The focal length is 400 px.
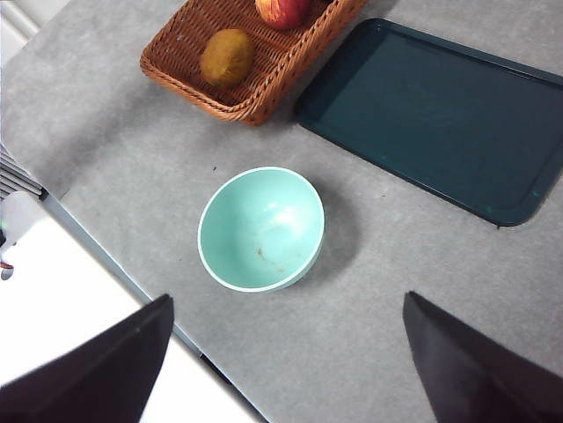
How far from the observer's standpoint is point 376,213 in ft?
1.272

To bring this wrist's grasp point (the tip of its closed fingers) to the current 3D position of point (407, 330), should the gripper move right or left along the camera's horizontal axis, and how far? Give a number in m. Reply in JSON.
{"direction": "right", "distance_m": 0.035}

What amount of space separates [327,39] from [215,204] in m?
0.243

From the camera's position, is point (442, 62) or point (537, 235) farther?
point (442, 62)

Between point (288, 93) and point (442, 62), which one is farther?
point (288, 93)

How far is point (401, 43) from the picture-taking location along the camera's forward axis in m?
0.456

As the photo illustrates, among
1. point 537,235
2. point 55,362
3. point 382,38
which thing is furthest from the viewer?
point 382,38

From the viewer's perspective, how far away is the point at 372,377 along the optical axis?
332 mm

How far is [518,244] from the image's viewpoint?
0.340m

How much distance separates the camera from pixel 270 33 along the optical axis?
0.512 meters

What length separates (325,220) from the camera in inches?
15.78

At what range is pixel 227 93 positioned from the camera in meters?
0.496

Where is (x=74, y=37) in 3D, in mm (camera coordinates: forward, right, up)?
(654, -351, 284)

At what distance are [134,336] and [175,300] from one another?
0.333 meters

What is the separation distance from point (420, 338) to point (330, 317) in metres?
0.261

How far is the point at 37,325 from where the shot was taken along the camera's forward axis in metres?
0.445

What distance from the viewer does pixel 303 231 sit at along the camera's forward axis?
395mm

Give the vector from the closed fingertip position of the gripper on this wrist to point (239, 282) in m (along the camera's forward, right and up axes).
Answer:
(0.228, -0.044, -0.034)

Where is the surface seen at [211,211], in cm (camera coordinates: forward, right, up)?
(37.4, -7.3, -0.2)

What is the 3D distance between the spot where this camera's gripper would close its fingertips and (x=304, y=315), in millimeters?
255

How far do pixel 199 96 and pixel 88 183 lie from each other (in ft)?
0.659

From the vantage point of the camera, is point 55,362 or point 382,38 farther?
point 382,38

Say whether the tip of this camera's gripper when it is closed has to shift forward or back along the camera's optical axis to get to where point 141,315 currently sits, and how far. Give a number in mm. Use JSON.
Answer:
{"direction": "back", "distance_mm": 18}

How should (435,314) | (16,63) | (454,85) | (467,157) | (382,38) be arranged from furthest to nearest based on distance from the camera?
(16,63), (382,38), (454,85), (467,157), (435,314)

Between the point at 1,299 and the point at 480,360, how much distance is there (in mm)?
554

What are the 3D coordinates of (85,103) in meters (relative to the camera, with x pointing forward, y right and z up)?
(0.580, -0.295, 0.155)
